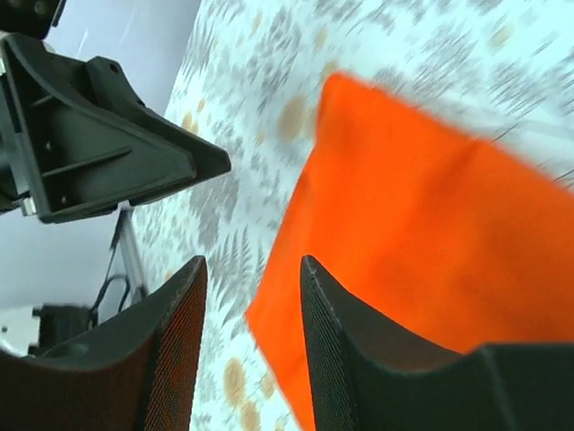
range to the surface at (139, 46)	70.4 centimeters
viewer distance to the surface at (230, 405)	40.3 centimeters
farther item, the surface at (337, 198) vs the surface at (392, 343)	The surface at (337, 198)
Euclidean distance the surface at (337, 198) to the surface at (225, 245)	20.7 centimeters
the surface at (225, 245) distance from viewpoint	46.2 centimeters
